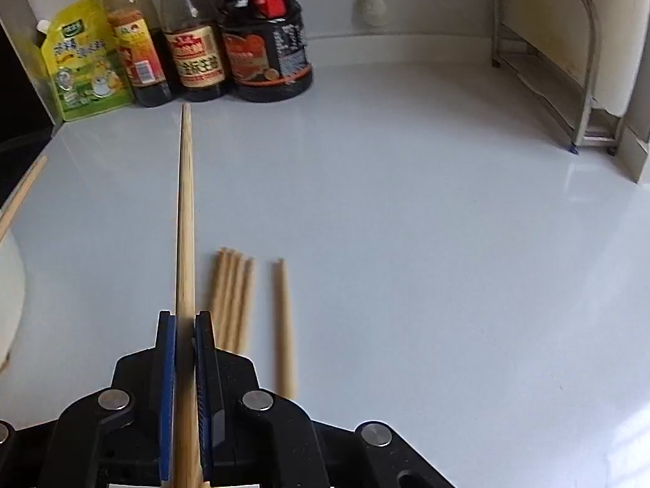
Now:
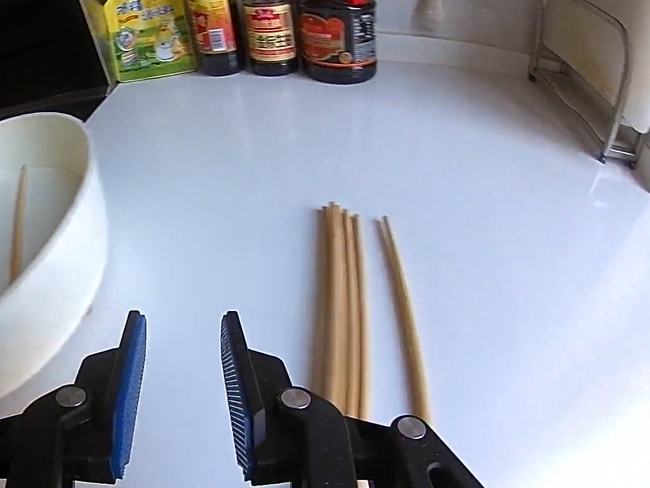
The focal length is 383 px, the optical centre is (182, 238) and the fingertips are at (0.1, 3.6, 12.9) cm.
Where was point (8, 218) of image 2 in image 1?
out of view
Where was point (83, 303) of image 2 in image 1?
out of view
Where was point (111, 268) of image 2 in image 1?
[28, 320]
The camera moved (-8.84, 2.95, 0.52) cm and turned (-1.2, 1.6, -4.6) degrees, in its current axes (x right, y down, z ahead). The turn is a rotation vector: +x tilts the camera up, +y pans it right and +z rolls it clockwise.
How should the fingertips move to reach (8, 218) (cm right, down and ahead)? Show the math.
Same point in image 1: out of view, so can't triangulate
Estimated depth ≈ 31.6 cm
Right of the camera ≈ -15.4 cm
Down from the camera ≈ -1.7 cm
Offset = (right, down, depth) − fingertips = (-15.4, -1.7, 31.6) − (0.1, 3.6, 12.9) = (-15.5, -5.3, 18.7) cm
Would closing now pinch that exact spot? no
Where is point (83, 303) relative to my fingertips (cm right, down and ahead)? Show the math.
Same point in image 1: out of view, so can't triangulate
Estimated depth ≈ 23.6 cm
Right of the camera ≈ -6.3 cm
Down from the camera ≈ 4.2 cm
Offset = (right, down, depth) − fingertips = (-6.3, 4.2, 23.6) − (0.1, 3.6, 12.9) = (-6.4, 0.6, 10.7) cm
Would closing now pinch that exact spot? no
